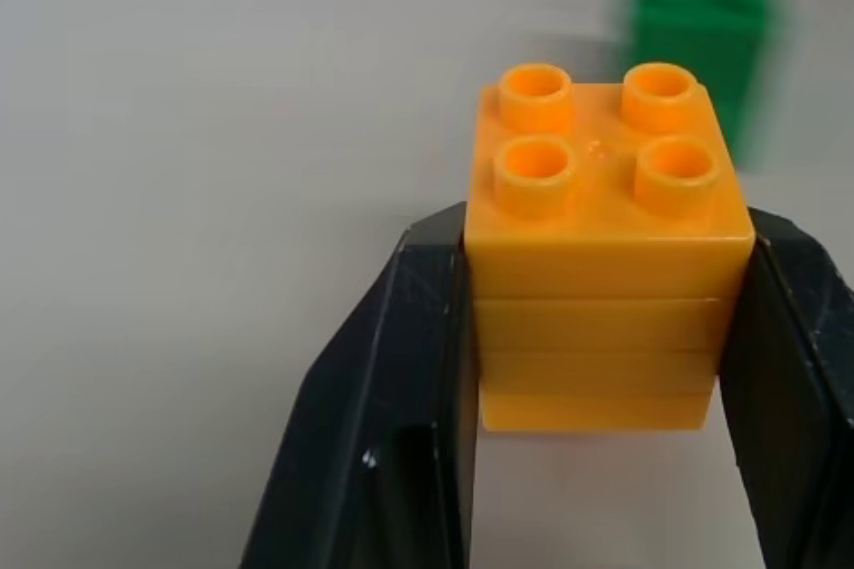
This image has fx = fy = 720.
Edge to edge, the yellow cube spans 0.03 metres.
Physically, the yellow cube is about 0.05 metres in length.
